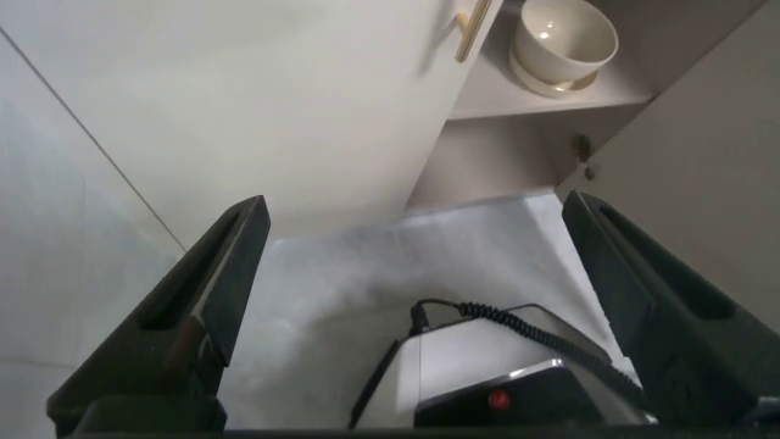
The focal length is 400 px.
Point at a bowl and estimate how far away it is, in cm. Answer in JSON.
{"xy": [563, 39], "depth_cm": 64.3}
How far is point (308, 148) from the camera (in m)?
0.486
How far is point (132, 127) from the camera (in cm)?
37.2
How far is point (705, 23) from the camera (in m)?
0.559
